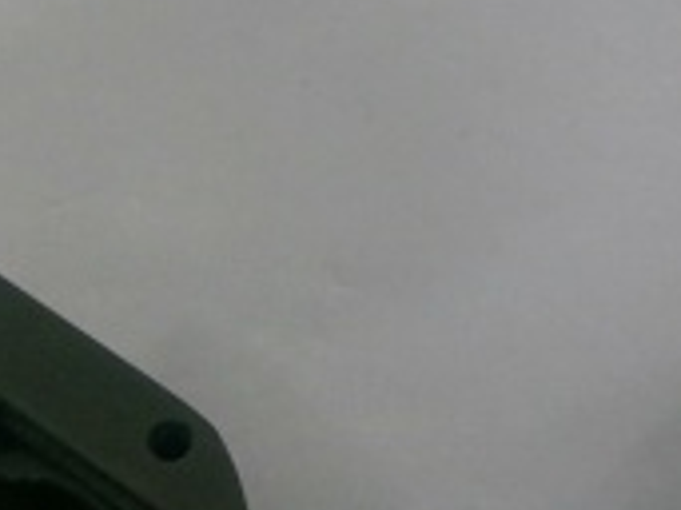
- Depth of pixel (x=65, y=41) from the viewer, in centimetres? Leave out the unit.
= 10.9
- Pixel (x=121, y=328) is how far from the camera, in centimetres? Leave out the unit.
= 9.6
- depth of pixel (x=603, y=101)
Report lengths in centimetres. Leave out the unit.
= 10.3
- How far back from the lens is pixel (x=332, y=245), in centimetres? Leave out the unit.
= 9.8
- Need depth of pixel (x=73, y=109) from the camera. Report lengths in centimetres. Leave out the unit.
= 10.6
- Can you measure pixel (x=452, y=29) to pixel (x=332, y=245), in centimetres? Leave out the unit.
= 3.2
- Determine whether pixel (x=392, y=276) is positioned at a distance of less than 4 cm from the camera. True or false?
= False.
